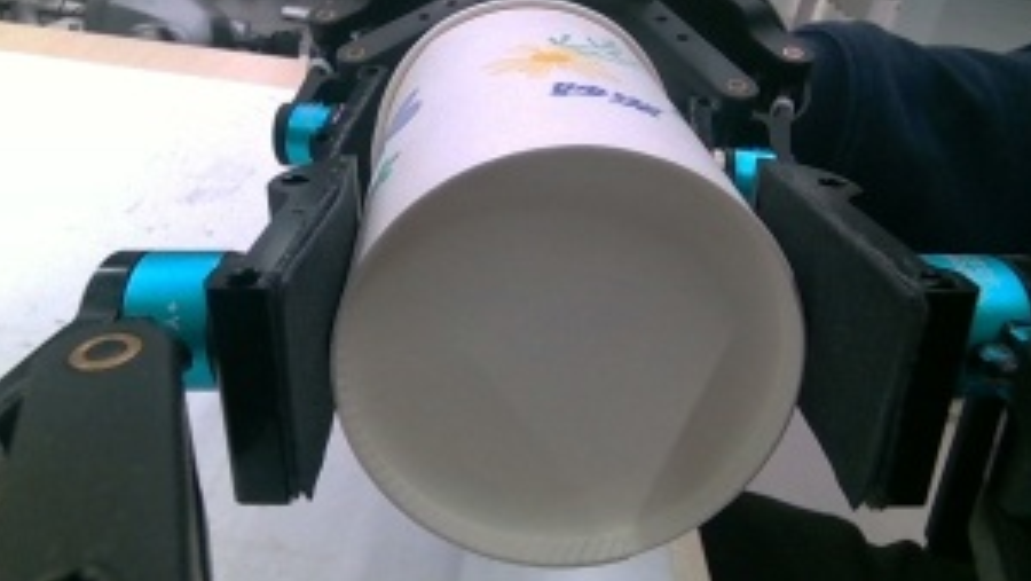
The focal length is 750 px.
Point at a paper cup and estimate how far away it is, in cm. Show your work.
Position in the image: (565, 359)
Opposite edges: (360, 244), (800, 337)
Apparent span = √((800 - 360)² + (337 - 244)²) = 450 px
Actual span ≈ 4.9 cm
Distance = focal length · actual span / apparent span = 750 · 4.9 / 450 = 8.2 cm
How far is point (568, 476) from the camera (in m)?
0.085
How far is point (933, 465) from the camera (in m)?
0.075
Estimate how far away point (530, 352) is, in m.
0.081
